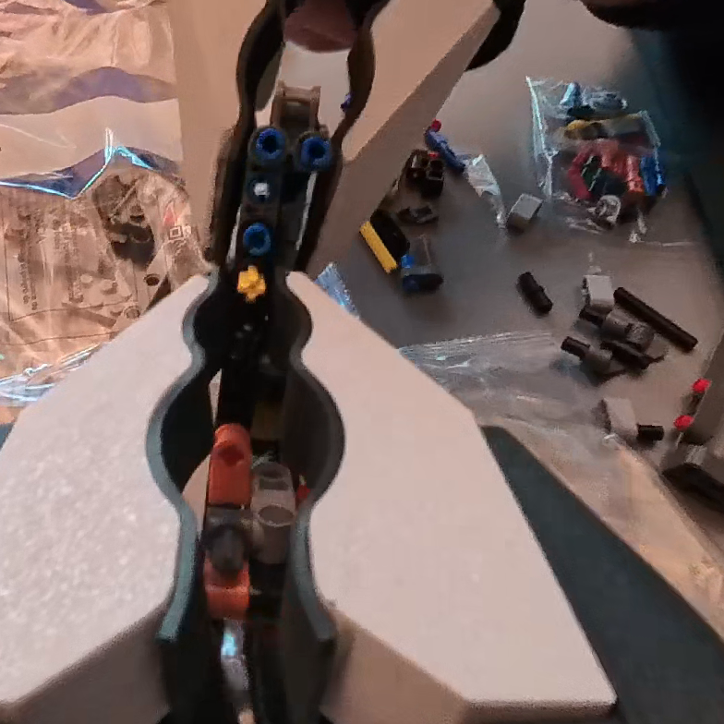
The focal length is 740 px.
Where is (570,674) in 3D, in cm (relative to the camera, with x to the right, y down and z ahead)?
(1.7, 2.8, 6.9)

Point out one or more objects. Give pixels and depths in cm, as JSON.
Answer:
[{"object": "lego assembly", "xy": [250, 391], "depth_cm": 13.4}]

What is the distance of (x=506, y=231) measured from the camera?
299 millimetres

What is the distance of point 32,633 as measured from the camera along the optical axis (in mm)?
65

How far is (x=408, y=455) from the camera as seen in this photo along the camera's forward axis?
9.1 centimetres

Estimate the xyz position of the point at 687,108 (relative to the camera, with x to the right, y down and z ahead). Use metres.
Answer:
(0.130, -0.104, 0.331)

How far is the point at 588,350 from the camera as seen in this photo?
0.849 feet

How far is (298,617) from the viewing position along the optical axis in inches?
2.90

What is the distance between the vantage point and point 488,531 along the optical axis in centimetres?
8.2

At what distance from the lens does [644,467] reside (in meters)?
0.229

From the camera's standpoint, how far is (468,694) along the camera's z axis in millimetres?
66
